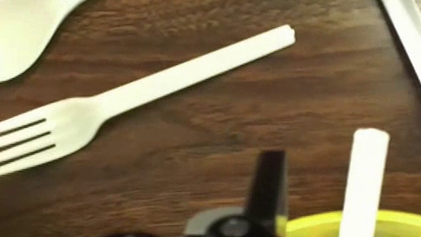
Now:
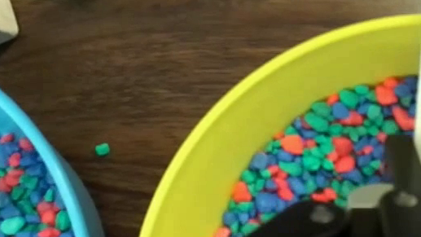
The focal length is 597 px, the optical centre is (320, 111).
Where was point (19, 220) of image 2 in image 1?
out of view
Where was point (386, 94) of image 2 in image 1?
out of view
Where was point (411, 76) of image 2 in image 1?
out of view
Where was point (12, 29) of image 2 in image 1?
out of view
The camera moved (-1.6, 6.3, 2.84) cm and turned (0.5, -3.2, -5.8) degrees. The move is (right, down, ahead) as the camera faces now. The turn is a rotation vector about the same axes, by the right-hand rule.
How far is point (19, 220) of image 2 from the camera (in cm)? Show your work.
Match in image 1: out of view, so can't triangulate
Depth by eye: about 23.5 cm
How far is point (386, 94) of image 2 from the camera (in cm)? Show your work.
Match in image 1: out of view, so can't triangulate
Depth by eye: about 19.3 cm
